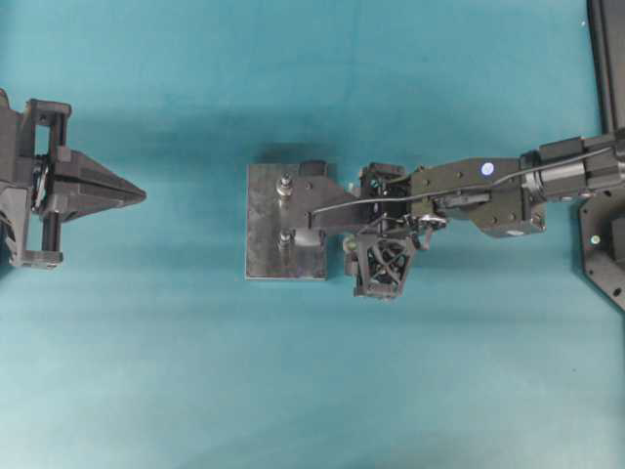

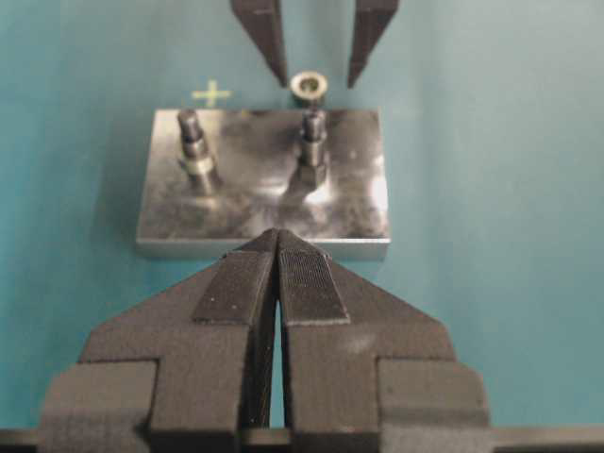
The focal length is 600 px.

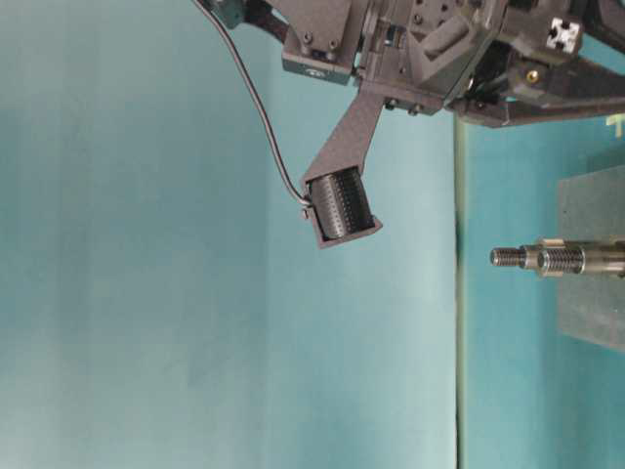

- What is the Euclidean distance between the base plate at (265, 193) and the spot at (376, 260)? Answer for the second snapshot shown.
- Around 8.1 cm.
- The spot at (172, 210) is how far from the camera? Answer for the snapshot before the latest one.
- Around 37.0 cm.
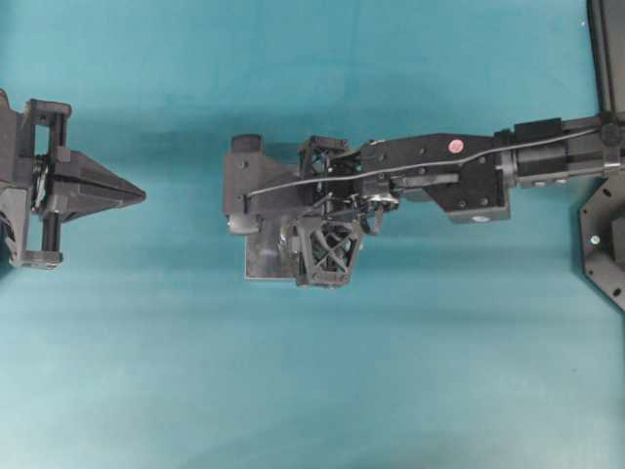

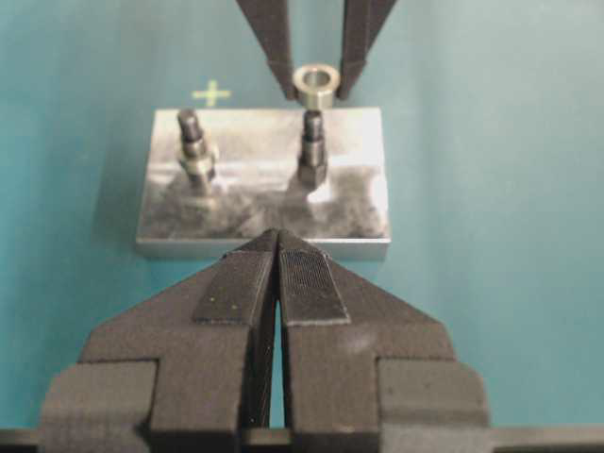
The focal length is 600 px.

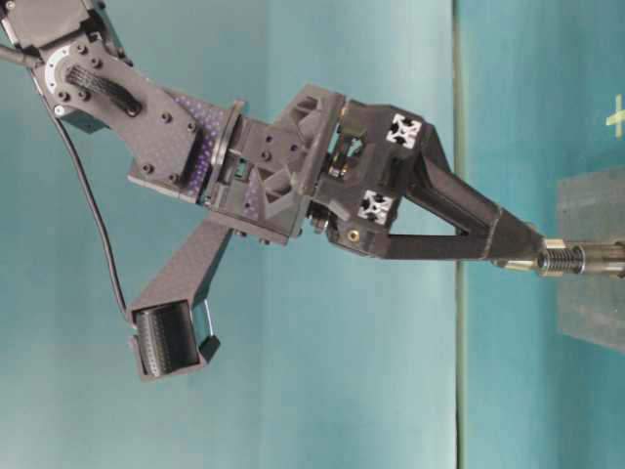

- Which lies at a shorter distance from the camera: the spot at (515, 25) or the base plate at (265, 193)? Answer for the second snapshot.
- The base plate at (265, 193).
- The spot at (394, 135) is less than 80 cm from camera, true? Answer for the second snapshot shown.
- Yes.
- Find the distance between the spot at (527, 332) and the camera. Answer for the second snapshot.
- Around 34.9 cm.
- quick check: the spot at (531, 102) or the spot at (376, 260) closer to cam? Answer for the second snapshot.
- The spot at (376, 260).
